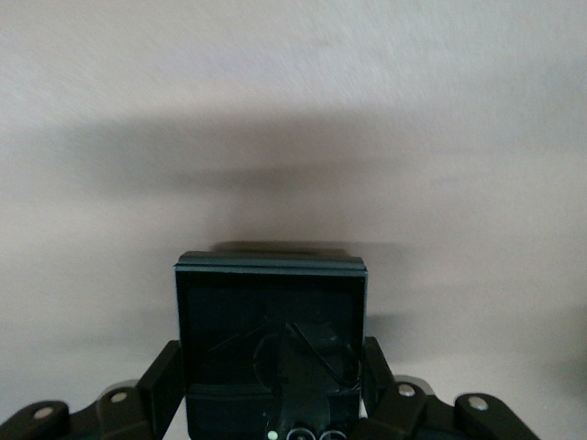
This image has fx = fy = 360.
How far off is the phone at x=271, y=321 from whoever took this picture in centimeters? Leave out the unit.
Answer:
13.5
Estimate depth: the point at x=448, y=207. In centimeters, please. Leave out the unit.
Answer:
14.2
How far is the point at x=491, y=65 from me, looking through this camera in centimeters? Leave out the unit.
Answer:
12.5
